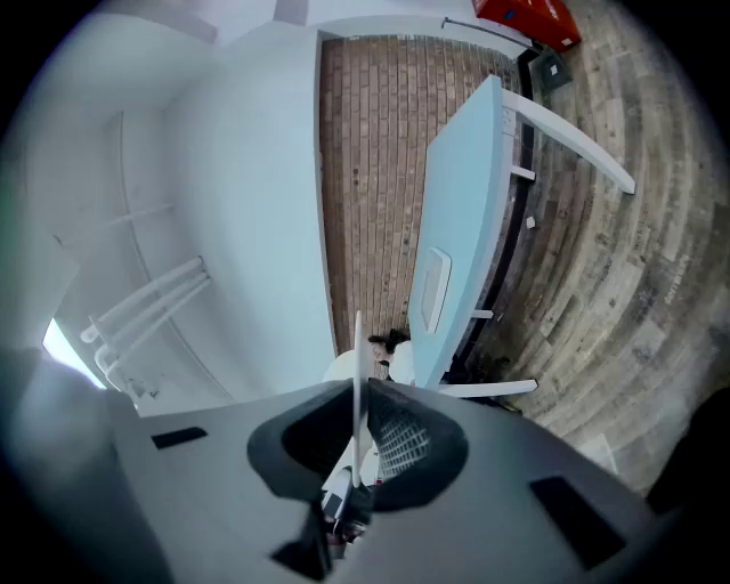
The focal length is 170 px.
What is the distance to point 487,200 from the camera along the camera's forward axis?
1.035 ft

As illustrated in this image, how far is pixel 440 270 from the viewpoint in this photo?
1.889 feet

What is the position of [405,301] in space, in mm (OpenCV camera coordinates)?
(344, 61, 1442)

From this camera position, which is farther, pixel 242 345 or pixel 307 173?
pixel 242 345

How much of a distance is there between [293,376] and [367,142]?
102.65 inches

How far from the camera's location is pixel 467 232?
42.7 cm

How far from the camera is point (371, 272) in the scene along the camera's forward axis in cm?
135.6

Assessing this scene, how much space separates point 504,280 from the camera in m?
1.179

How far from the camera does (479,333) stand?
1.481 metres

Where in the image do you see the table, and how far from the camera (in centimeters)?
[463,227], 44.6 centimeters

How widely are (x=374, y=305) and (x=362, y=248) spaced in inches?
20.31

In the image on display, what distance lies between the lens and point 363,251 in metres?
1.279

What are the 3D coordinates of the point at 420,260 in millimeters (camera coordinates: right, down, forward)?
(353, -217, 1063)

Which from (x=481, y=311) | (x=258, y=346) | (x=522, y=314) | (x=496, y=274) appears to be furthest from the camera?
(x=258, y=346)

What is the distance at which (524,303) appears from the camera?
37.40 inches

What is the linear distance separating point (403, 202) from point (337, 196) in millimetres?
455

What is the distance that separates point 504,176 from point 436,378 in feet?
2.449

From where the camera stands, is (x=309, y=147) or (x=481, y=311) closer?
(x=309, y=147)

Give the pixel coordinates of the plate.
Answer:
[356,375]
